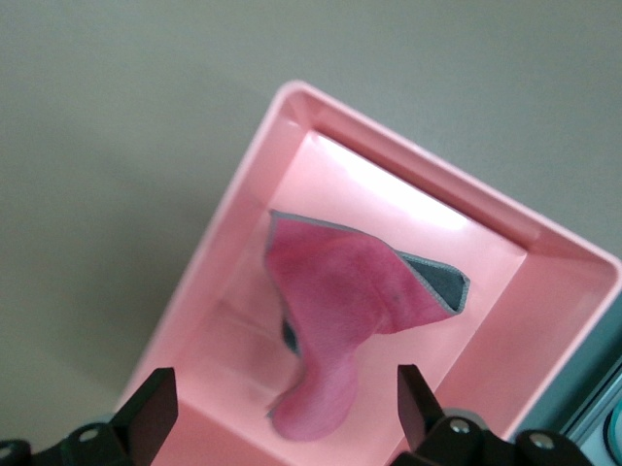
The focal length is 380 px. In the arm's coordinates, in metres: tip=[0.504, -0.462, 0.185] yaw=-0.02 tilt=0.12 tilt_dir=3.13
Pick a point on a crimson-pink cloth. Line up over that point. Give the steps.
Crimson-pink cloth: at (346, 286)
Where the gripper would land: (320, 284)
Offset right in the image: about 0.022 m
Offset up in the image: about -0.003 m
Image right, in the arm's axes = (cos(yaw), sin(yaw)) = (cos(-0.02), sin(-0.02)) = (1.000, -0.020)
Image up, in the arm's axes = (-sin(yaw), cos(yaw)) = (0.020, 1.000)
Move = offset right * image right + offset up * image up = 0.022 * (1.000, -0.020) + (-0.003) * (0.020, 1.000) = (0.022, -0.003) m
Goal = tip + move = (0.504, -0.462) + (0.022, -0.003) = (0.526, -0.465) m
Length of the move = sqrt(0.022^2 + (-0.003)^2) = 0.022 m
Lined up to begin with (within 0.02 m)? 0.022 >= 0.02, so no
